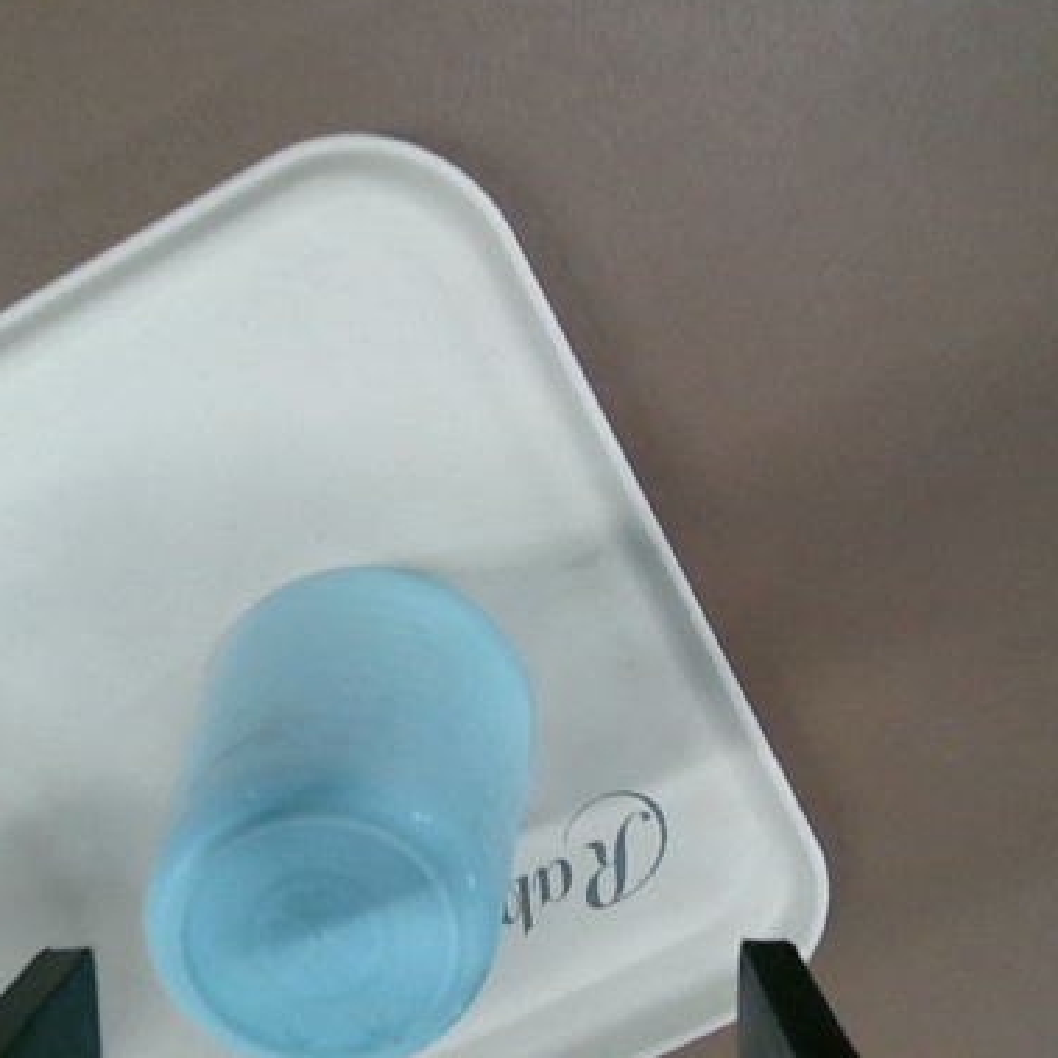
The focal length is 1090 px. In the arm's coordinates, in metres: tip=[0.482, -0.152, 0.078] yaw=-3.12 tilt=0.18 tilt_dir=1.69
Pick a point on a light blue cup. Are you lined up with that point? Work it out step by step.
Light blue cup: pixel (336, 827)
Going straight down, the gripper lands at: (423, 965)
Error right in the image ≈ -0.010 m
Error up in the image ≈ 0.027 m
Image right, in the arm's axes = (cos(yaw), sin(yaw)) = (cos(-3.12), sin(-3.12)) = (-1.000, -0.022)
Image up, in the arm's axes = (-sin(yaw), cos(yaw)) = (0.022, -1.000)
Move = error right × image right + error up × image up = -0.010 × (-1.000, -0.022) + 0.027 × (0.022, -1.000) = (0.011, -0.027) m
Goal = tip + move = (0.482, -0.152) + (0.011, -0.027) = (0.493, -0.179) m
Distance to move = √(0.011² + (-0.027)²) = 0.029 m
Lined up (within 0.02 m)? 0.029 ≥ 0.02, so no
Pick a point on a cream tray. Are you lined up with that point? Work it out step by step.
Cream tray: pixel (291, 381)
Going straight down, the gripper lands at: (423, 965)
Error right in the image ≈ -0.028 m
Error up in the image ≈ 0.080 m
Image right, in the arm's axes = (cos(yaw), sin(yaw)) = (cos(-3.12), sin(-3.12)) = (-1.000, -0.022)
Image up, in the arm's axes = (-sin(yaw), cos(yaw)) = (0.022, -1.000)
Move = error right × image right + error up × image up = -0.028 × (-1.000, -0.022) + 0.080 × (0.022, -1.000) = (0.030, -0.079) m
Goal = tip + move = (0.482, -0.152) + (0.030, -0.079) = (0.512, -0.231) m
Distance to move = √(0.030² + (-0.079)²) = 0.085 m
Lined up (within 0.02 m)? 0.085 ≥ 0.02, so no
